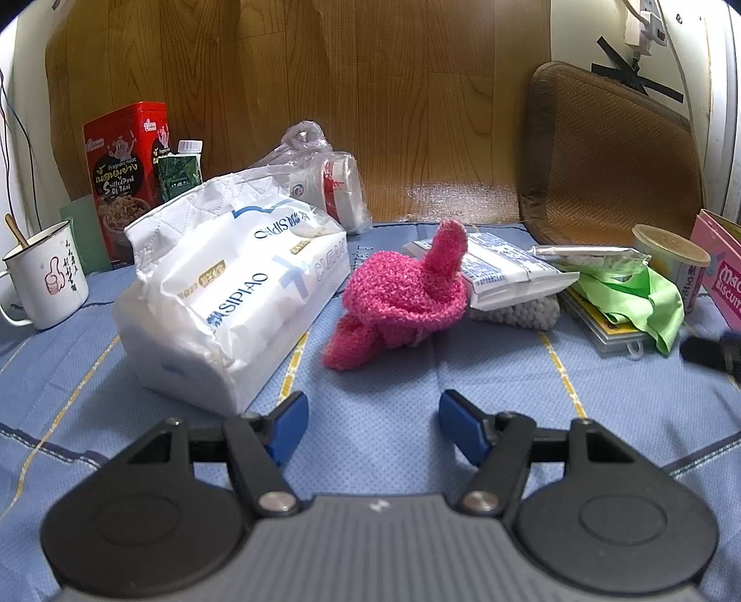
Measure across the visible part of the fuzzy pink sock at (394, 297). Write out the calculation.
Physical span ≈ 5.3 cm
Endpoints: (374, 253), (416, 344)
Span in the image = sqrt((416 - 374)^2 + (344 - 253)^2) = 100 px
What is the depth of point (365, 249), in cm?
32.5
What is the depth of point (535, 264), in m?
0.200
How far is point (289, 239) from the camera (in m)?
0.215
